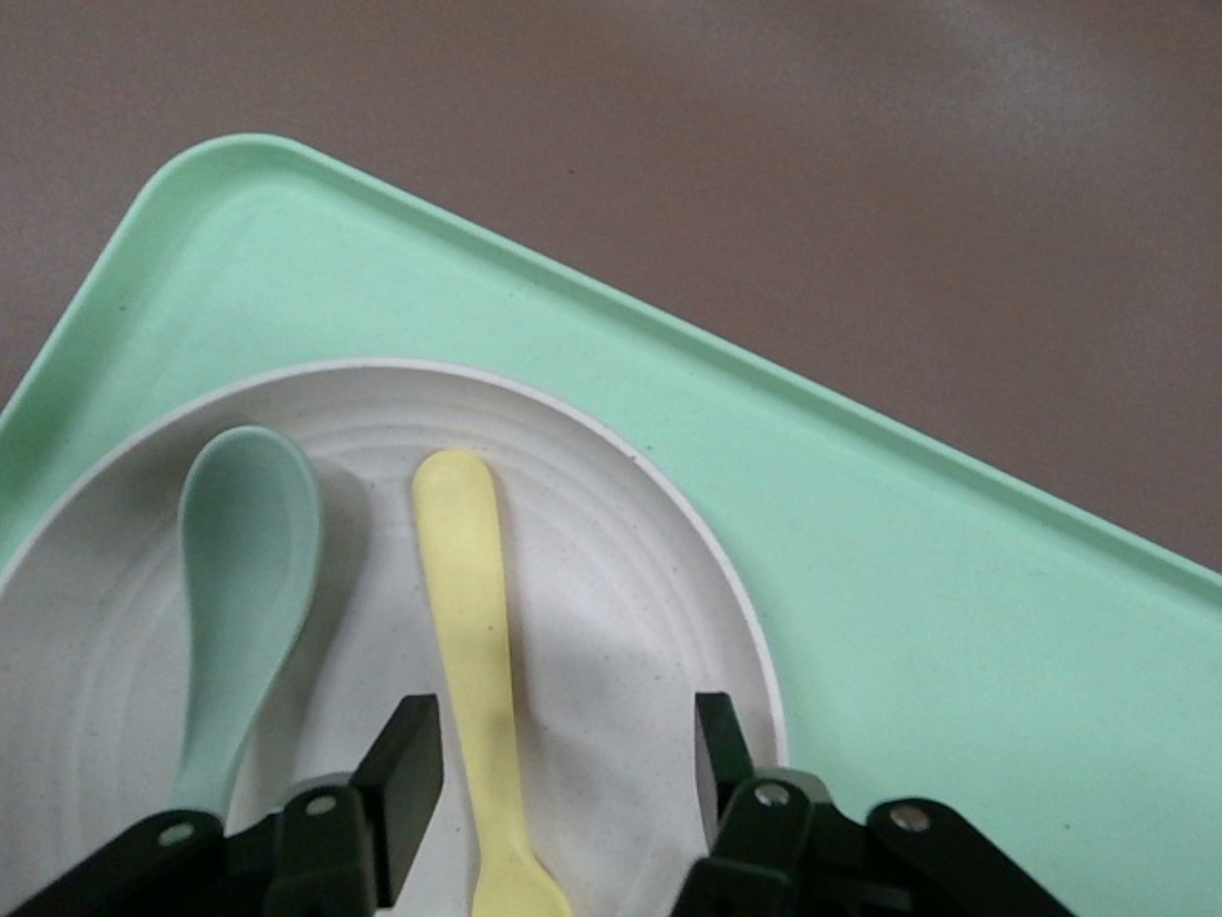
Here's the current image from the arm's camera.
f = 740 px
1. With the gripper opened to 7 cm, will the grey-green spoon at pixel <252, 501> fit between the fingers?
yes
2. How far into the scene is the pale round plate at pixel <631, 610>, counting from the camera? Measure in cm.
19.6 cm
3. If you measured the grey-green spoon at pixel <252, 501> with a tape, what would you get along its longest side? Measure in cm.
7.6 cm
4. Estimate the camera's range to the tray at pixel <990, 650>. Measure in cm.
20.2 cm
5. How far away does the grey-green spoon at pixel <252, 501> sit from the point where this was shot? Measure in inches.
7.1 in
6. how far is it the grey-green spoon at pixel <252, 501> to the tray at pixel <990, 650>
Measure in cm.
19.8 cm
